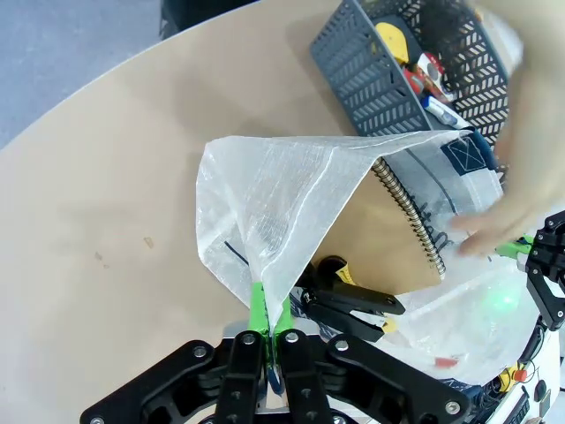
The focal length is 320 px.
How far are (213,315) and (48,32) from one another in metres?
1.457

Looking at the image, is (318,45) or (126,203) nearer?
(126,203)

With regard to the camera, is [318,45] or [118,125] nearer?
[118,125]

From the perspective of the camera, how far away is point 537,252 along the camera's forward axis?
21.7cm

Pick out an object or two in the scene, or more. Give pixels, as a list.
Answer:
- bag (273, 194)
- tan spiral notebook (388, 238)
- black stapler (354, 305)

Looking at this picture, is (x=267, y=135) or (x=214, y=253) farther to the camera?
(x=267, y=135)

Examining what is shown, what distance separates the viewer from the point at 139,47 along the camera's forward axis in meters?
1.109

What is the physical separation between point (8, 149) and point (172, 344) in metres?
0.300

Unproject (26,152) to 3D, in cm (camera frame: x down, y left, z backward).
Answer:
(-7.2, 28.8, -27.3)

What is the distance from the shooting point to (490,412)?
62.9 cm

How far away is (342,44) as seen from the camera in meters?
0.320

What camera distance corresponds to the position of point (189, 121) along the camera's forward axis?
13.26 inches

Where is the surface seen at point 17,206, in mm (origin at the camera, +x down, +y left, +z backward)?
(-11, 297, -270)

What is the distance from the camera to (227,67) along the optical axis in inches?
13.78

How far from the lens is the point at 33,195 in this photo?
0.278 m

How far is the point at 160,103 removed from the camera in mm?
325

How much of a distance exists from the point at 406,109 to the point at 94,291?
0.384 metres

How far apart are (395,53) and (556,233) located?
1.054 ft
